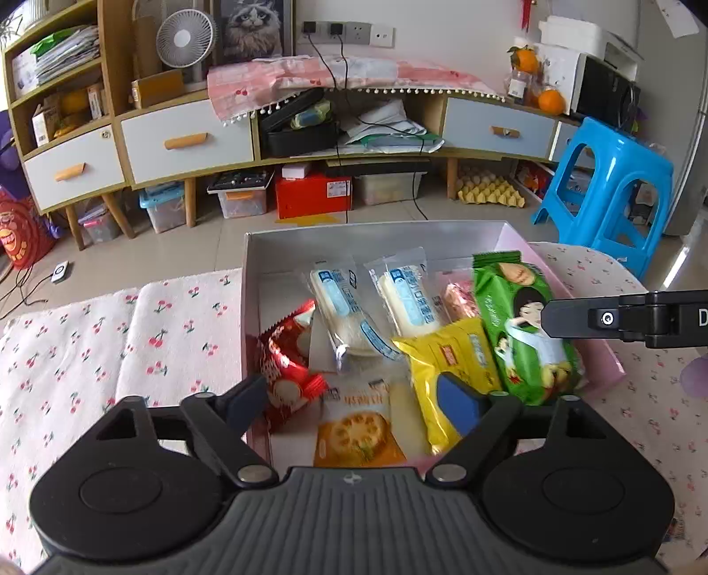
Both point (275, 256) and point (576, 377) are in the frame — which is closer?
point (576, 377)

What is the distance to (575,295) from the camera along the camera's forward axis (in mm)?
291

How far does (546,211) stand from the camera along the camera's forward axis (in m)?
0.974

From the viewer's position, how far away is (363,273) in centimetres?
26.9

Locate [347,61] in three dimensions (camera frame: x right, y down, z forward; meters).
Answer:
(-0.011, -0.645, 0.718)

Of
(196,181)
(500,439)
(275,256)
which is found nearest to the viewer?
(500,439)

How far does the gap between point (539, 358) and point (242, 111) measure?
0.822 meters

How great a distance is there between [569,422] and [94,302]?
35.6cm

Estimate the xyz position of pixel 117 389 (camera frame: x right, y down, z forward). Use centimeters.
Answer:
(-17.1, 6.4, 19.0)

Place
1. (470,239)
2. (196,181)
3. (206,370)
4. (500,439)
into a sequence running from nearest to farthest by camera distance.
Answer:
(500,439) < (206,370) < (470,239) < (196,181)

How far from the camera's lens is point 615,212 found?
2.168ft

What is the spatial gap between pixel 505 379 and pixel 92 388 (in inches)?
11.45

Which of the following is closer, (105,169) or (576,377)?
(576,377)

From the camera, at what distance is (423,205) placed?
3.382ft

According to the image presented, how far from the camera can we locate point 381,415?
17.4cm

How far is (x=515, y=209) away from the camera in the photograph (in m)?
1.076

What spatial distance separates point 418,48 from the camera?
87.7 centimetres

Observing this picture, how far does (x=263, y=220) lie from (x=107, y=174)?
0.508 metres

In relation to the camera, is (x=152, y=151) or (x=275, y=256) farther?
(x=152, y=151)

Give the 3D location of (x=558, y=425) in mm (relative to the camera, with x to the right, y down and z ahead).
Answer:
(53, 32, 68)

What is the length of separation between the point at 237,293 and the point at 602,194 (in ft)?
2.946

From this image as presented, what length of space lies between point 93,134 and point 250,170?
19.34 inches

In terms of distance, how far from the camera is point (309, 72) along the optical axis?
69.1cm
